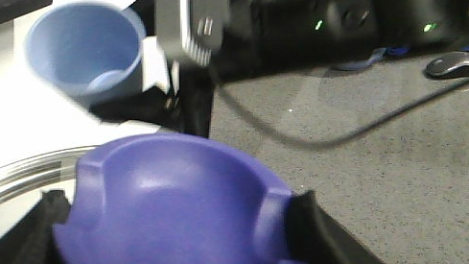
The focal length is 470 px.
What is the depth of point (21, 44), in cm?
58.4
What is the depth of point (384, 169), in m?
0.67
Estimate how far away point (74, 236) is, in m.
0.10
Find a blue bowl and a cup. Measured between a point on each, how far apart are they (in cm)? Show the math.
Blue bowl: at (173, 235), depth ≈ 11.6 cm
Cup: at (82, 46), depth ≈ 37.9 cm
Gap in the image plane ≈ 10.5 cm
Depth gap = 37.9 − 11.6 = 26.3 cm
Straight-line distance = √(gap in the image plane² + depth gap²) = √(10.5² + 26.3²) = 28.3 cm
